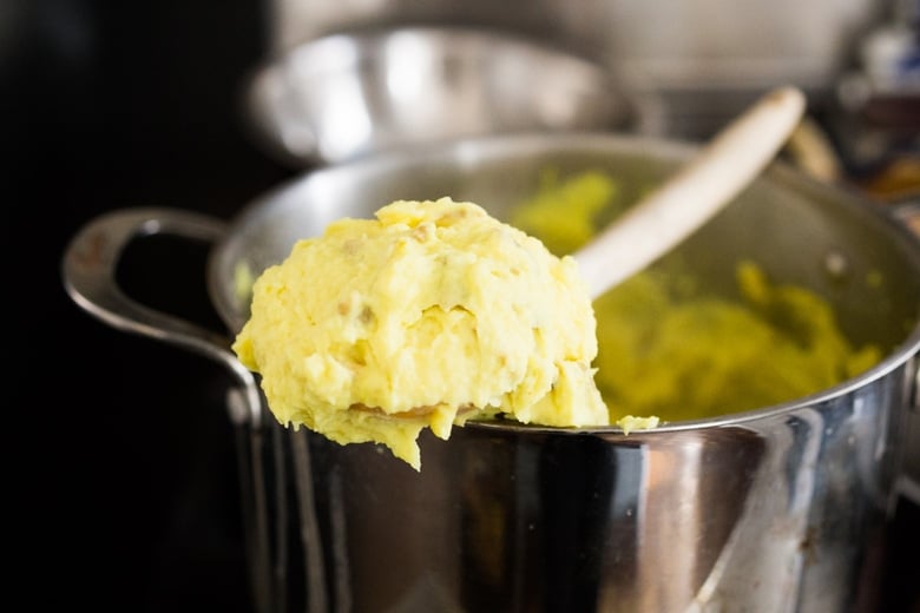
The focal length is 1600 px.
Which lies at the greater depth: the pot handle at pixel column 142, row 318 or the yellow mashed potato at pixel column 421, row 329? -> the pot handle
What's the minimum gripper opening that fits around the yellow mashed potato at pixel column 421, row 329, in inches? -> approximately 3.9 inches
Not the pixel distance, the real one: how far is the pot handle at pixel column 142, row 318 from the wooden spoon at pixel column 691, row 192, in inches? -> approximately 7.9 inches
